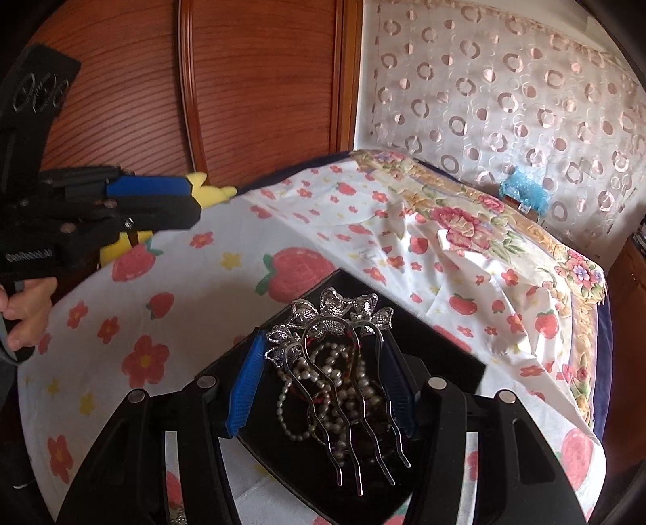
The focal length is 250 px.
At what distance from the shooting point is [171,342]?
194 millimetres

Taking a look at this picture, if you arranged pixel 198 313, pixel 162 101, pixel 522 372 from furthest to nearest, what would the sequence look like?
1. pixel 162 101
2. pixel 522 372
3. pixel 198 313

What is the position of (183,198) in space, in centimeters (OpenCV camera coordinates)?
(-7.0, -3.7, 10.8)

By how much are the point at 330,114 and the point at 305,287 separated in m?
1.100

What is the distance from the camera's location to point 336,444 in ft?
0.428

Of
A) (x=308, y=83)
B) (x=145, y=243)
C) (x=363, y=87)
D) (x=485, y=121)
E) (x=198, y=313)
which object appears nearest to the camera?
(x=198, y=313)

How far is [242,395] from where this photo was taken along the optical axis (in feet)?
0.254

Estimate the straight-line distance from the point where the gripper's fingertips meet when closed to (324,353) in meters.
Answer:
0.040

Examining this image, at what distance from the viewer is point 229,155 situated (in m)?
0.778

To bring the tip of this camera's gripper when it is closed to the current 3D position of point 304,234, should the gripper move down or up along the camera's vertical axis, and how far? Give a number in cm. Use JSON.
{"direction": "up", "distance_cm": 8.5}

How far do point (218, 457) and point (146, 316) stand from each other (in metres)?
0.226

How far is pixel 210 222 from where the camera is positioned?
1.072ft

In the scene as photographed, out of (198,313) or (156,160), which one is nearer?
(198,313)

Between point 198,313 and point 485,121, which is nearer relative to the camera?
point 198,313

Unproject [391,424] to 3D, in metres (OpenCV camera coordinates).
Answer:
(0.044, 0.094, 0.130)

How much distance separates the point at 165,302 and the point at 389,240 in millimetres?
615

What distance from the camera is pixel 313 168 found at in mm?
933

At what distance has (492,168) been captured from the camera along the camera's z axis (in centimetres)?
137.8

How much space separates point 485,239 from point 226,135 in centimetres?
100.9

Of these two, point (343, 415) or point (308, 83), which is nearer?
point (343, 415)

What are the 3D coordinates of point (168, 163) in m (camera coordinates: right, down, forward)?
(-0.505, -0.362, 0.652)

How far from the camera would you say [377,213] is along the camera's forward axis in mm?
841

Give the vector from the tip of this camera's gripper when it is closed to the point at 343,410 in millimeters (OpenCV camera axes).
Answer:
(13, 54, 16)

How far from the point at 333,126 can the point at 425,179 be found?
1.708 feet

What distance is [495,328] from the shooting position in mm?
469

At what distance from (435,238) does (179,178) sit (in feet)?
2.409

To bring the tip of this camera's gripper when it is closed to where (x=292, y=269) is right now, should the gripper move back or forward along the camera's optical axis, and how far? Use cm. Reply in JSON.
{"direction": "forward", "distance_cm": 13.4}
